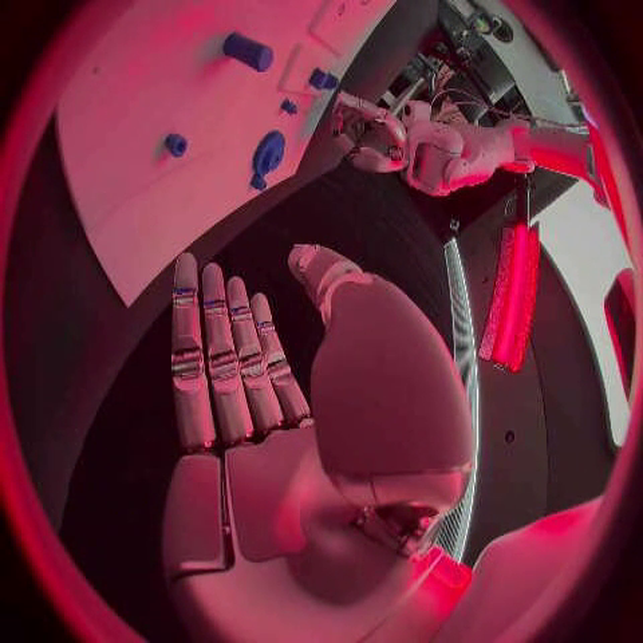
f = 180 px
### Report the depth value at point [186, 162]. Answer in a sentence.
It's 4.7 inches away.

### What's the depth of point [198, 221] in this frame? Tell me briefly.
7.7 inches or so.

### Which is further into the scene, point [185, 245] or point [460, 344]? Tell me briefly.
Point [460, 344].

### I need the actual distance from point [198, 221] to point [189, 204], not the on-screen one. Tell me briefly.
Around 1.5 inches, point to point.

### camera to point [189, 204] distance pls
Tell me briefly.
6.3 inches.

